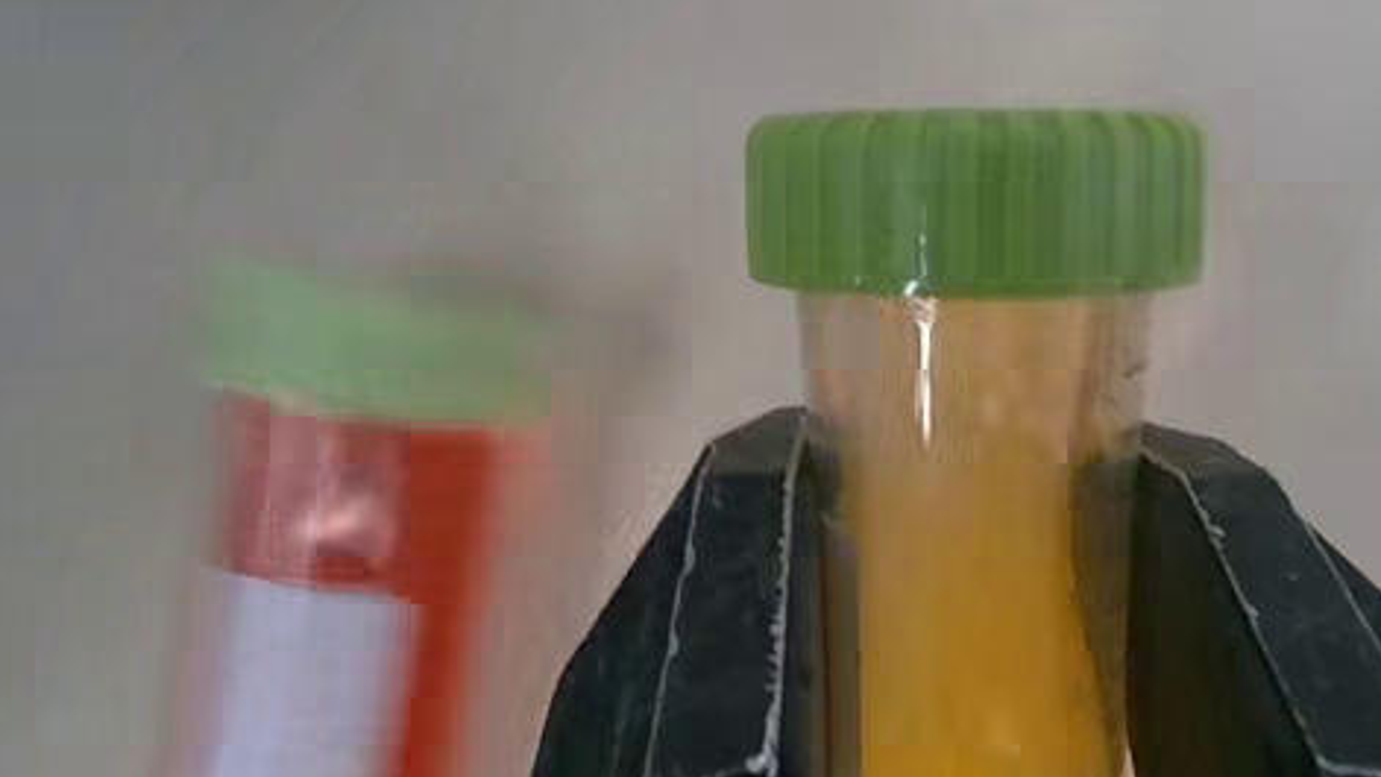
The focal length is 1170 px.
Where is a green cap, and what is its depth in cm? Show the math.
Location: (869, 203)
Opposite edges: (976, 112), (976, 294)
Size in pixels = 294 - 112 = 182 px
Actual size ≈ 1.2 cm
Distance from the camera = focal length · actual size / size in pixels = 1170 · 1.2 / 182 = 7.7 cm
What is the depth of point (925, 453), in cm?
8.3
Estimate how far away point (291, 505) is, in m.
0.123
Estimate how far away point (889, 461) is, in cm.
8.5
